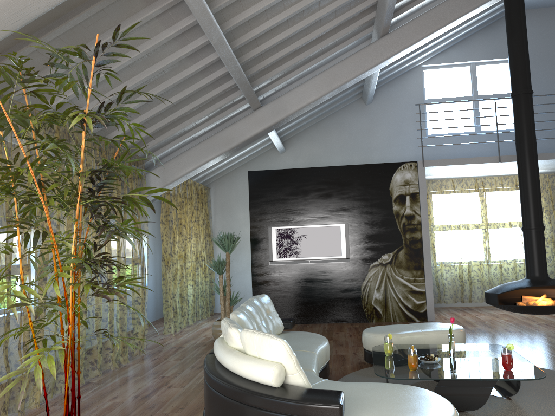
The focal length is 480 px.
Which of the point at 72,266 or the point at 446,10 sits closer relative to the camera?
the point at 72,266

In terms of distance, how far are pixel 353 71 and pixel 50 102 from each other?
489 cm

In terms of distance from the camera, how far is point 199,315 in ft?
64.1

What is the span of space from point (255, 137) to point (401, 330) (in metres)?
3.30

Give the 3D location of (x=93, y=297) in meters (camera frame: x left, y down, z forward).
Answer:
(3.33, 1.62, 8.69)

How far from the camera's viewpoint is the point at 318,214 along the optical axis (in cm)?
805

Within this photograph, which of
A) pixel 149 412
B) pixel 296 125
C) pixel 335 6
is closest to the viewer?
pixel 149 412

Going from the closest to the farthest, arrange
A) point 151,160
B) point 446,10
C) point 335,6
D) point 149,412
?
1. point 149,412
2. point 335,6
3. point 446,10
4. point 151,160

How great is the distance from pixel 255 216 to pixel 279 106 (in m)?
2.23

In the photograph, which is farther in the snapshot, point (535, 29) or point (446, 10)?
point (535, 29)

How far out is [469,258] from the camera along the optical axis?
59.1 feet

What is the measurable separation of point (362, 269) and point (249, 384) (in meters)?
5.43

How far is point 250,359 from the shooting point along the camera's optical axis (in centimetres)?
275

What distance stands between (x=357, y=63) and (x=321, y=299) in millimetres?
3760

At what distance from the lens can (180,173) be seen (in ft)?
22.1

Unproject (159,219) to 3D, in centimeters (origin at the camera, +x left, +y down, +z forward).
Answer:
(233, 23, 951)

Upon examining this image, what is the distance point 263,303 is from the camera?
4776 mm

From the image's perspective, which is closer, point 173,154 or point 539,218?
point 539,218

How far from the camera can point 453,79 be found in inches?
383

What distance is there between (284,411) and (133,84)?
363 centimetres

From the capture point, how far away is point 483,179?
14.6 metres

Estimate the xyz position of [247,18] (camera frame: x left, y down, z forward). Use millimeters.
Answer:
(298, -1884, 4766)

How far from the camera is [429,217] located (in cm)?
1871
